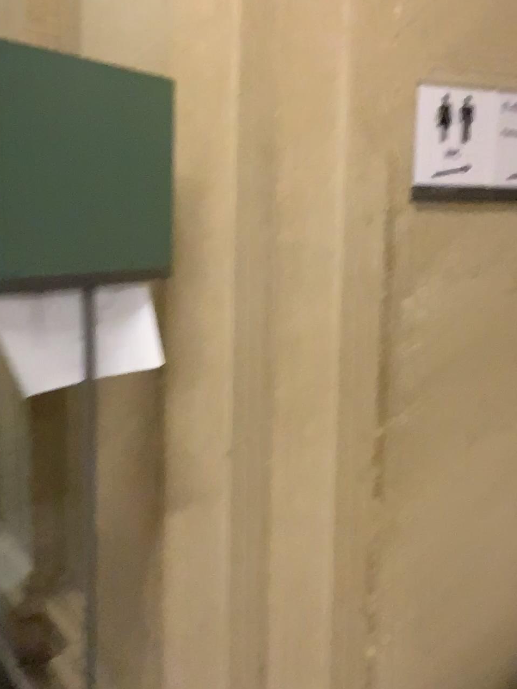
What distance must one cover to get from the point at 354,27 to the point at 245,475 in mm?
1018

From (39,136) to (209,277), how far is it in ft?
2.10

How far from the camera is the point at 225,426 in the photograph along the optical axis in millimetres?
2071

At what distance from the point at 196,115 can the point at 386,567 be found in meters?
1.10

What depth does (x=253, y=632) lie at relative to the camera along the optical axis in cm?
204

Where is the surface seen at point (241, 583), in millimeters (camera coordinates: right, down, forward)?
(-41, 568, 2065)

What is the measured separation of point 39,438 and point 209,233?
1277 millimetres

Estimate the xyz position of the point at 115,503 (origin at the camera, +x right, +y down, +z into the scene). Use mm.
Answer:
(-367, 410, 2232)

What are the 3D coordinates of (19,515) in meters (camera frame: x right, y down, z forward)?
(-0.82, 0.59, 2.96)

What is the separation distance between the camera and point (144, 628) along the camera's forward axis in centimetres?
208

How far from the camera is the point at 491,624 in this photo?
2174mm

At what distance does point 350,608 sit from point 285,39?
1.26 meters

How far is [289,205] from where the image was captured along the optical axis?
1872 mm

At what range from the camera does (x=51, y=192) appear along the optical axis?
148cm

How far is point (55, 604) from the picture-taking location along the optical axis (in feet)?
9.60

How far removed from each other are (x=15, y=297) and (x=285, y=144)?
693 millimetres

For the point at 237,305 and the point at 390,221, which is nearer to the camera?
the point at 390,221

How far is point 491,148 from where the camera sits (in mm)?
1923

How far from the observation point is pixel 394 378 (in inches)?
74.0
